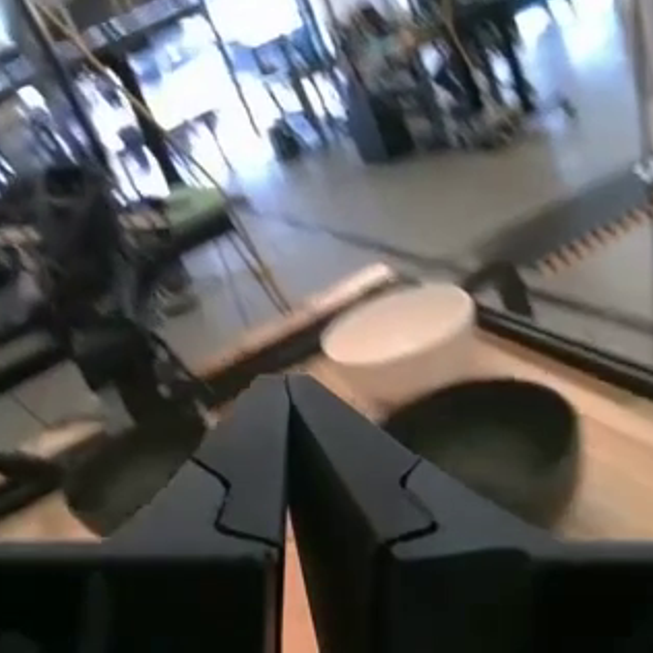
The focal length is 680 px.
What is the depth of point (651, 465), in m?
0.470
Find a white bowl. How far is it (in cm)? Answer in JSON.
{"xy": [428, 311], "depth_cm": 67.6}
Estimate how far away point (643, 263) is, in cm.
237.6
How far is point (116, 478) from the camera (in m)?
0.649
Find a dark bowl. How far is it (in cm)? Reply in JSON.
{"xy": [131, 465], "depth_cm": 65.6}
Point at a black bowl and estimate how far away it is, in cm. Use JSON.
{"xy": [492, 428], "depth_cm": 51.2}
